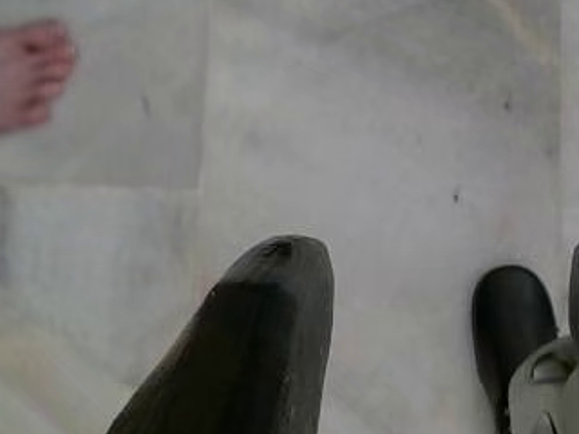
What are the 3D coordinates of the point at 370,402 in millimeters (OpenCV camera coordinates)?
(69, 159, 623)

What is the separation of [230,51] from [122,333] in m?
0.271

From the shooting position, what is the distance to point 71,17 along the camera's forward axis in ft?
2.317

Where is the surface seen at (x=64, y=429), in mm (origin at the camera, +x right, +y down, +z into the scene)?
(-199, 190, 685)

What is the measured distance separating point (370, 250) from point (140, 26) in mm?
296

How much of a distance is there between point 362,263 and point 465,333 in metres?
0.107

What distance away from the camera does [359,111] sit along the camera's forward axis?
640 mm

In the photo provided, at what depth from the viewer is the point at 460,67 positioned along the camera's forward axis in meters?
0.625

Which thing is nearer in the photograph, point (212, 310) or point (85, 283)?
point (212, 310)

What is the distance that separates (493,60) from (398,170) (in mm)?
128

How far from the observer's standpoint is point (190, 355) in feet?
0.228

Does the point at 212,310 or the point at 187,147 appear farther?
the point at 187,147

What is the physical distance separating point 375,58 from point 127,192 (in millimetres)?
254

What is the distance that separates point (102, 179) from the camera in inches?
27.13

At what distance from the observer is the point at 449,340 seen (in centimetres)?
61.2

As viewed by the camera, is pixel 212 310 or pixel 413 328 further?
pixel 413 328

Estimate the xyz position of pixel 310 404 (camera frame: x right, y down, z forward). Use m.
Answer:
(0.002, 0.021, 0.083)

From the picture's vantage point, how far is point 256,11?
26.25 inches

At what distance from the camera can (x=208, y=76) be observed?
0.671 metres

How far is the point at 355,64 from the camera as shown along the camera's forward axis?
64.4cm

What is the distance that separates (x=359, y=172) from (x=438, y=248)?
0.096 meters
